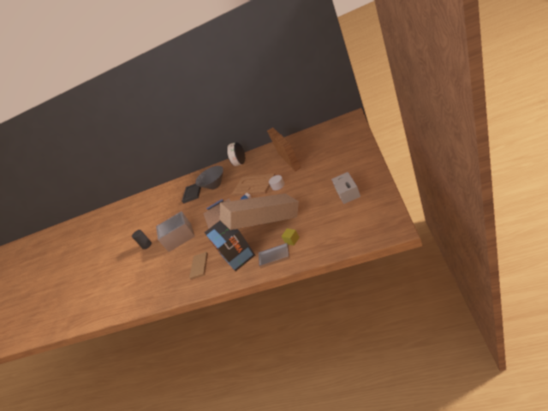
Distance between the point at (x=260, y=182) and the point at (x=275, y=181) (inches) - 3.3 in
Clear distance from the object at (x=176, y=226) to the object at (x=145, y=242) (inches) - 2.2 in
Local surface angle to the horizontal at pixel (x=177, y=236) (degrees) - 90°
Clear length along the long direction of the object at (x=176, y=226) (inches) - 3.3 in
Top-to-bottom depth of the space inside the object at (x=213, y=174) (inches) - 1.7 in
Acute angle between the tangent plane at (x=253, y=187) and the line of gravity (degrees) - 88°
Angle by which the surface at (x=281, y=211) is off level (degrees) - 90°
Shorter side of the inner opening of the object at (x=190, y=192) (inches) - 2.1 in
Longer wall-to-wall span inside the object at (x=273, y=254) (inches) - 3.0 in
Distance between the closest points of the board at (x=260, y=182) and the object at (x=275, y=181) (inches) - 0.4 in
